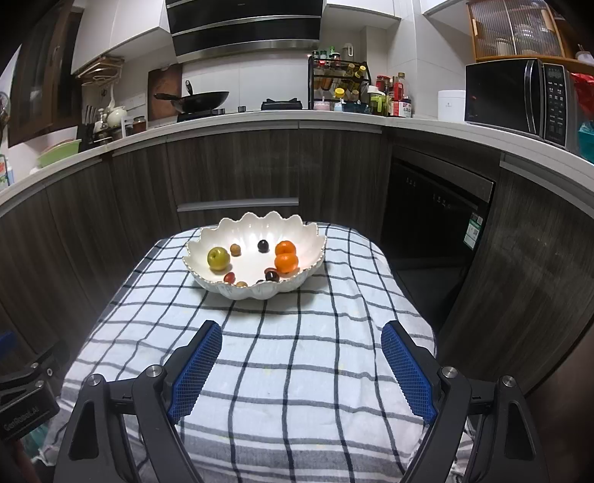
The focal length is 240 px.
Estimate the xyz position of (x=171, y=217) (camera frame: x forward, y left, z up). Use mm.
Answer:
(1053, 620, 128)

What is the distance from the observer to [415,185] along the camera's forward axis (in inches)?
29.32

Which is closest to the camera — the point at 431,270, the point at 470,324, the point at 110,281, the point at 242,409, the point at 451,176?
the point at 242,409

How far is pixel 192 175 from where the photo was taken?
3.165 ft

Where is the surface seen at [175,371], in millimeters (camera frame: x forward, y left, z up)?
(67, 44, -46)

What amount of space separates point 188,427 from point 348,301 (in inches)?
12.59

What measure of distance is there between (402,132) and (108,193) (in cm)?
138.8

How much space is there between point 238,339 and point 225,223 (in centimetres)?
30.5

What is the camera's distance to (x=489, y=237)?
39.7 cm

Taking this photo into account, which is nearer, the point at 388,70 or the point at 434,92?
the point at 434,92

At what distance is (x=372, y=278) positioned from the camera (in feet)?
1.46

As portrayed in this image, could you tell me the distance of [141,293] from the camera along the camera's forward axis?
40.6 centimetres

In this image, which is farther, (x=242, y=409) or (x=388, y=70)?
(x=388, y=70)

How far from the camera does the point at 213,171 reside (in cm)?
96.5

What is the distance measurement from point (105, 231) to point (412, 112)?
1.61 metres

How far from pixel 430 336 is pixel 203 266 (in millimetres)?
440

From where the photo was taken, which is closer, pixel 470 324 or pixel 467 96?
pixel 470 324

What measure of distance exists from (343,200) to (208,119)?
2.277ft

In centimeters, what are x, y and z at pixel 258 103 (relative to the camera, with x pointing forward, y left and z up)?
(130.4, 24.8, 88.2)

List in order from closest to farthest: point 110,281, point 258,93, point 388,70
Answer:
point 110,281 < point 388,70 < point 258,93

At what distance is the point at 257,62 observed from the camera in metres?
1.16

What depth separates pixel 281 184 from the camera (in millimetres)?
1012

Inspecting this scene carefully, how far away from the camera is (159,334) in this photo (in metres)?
0.32
